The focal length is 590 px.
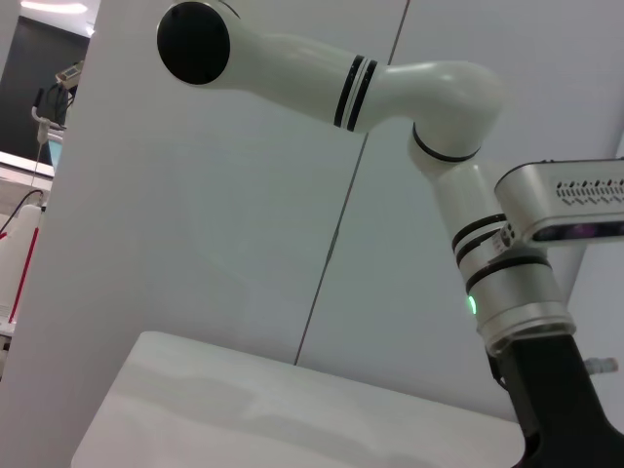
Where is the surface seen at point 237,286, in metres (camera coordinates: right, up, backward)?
(-0.116, -0.071, -0.844)

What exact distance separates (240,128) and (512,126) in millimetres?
393

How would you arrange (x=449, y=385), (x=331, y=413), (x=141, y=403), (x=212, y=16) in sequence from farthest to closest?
(x=449, y=385)
(x=331, y=413)
(x=141, y=403)
(x=212, y=16)

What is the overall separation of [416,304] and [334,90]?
1.613 feet

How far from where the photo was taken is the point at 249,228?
0.835 meters

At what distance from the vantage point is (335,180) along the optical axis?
0.841m

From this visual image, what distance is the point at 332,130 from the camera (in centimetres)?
83.0

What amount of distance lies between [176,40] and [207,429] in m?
0.348

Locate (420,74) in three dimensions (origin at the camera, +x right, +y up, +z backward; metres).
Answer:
(0.079, 0.126, -0.461)

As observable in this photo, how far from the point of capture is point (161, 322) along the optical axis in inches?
32.95

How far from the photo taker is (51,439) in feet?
2.757

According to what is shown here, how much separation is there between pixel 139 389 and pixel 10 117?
5.055m

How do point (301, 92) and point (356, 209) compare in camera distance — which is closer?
point (301, 92)

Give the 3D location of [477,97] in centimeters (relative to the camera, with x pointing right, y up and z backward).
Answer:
(12.2, 10.7, -45.7)

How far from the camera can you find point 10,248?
188.8cm

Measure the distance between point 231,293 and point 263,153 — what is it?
0.205m

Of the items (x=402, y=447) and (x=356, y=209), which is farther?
(x=356, y=209)

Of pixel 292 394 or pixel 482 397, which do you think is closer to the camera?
pixel 292 394

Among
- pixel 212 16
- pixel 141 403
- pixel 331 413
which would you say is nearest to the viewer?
pixel 212 16

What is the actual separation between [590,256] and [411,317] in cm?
28.1

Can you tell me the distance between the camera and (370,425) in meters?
0.707

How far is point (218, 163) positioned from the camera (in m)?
0.816

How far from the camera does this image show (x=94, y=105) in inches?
30.88
